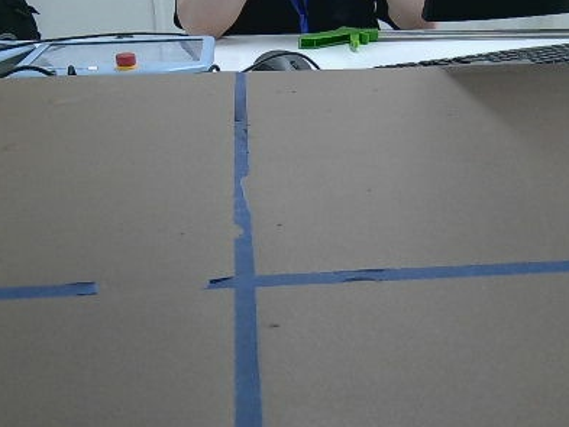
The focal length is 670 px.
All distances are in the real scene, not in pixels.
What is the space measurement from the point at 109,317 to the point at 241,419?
90mm

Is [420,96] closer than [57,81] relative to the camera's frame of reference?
Yes

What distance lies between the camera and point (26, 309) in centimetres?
31.0

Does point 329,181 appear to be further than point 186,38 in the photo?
No

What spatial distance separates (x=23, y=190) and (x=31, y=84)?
0.26 meters

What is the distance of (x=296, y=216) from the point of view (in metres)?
0.39

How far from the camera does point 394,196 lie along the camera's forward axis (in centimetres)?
41.8

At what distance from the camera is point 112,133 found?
0.53 metres

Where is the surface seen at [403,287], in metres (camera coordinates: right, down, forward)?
(0.057, 0.036, 0.325)

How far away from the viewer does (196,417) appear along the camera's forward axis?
0.812ft

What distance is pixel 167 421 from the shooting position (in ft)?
0.81

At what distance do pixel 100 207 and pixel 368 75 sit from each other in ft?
1.18

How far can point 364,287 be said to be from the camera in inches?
12.79

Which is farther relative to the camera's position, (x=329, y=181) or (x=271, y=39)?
(x=271, y=39)

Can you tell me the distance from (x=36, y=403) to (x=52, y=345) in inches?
1.41

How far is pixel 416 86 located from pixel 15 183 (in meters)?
0.38

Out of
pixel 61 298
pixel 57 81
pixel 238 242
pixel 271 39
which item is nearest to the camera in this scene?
pixel 61 298

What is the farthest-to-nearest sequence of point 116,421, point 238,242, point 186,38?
point 186,38 > point 238,242 > point 116,421

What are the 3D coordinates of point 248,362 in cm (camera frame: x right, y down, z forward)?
(-1.5, 6.1, 27.5)

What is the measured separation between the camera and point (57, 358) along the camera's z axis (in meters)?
0.28

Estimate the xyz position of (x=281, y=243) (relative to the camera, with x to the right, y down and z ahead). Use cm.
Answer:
(-0.2, 1.7, 36.5)

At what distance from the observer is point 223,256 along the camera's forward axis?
0.35 m

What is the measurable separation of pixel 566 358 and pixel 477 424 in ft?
0.20
